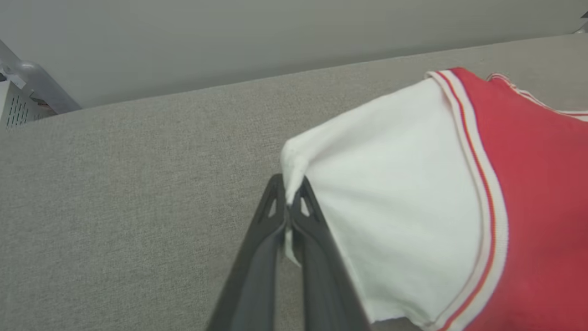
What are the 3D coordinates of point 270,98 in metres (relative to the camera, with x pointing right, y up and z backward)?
(-0.026, 0.074, -0.297)

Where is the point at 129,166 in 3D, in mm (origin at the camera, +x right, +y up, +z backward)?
(-149, 0, -237)

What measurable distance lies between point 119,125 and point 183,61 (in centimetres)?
27.5

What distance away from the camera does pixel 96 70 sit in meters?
0.462

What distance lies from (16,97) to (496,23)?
991 mm

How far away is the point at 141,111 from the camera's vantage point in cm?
27.3

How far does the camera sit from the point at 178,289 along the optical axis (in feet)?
0.642

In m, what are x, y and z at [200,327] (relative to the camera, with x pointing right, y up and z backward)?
(-0.066, -0.115, -0.187)

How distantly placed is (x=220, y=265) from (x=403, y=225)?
14.1cm

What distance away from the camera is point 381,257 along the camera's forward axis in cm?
13.0

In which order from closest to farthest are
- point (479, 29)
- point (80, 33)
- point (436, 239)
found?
point (436, 239) < point (80, 33) < point (479, 29)

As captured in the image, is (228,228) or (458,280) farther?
(228,228)

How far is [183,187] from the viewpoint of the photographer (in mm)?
231

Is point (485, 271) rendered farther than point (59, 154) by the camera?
No

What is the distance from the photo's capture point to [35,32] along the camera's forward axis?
0.377 metres

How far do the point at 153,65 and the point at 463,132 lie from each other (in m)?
0.510

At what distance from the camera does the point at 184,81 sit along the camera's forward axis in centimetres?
52.8

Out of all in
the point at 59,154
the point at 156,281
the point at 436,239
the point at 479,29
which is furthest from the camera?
the point at 479,29

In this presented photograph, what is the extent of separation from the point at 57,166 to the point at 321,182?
255mm

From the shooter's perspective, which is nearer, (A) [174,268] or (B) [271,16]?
(A) [174,268]

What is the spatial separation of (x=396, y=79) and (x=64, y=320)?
0.387 meters

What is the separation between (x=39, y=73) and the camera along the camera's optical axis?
0.434 metres

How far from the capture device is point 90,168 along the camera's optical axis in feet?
0.765
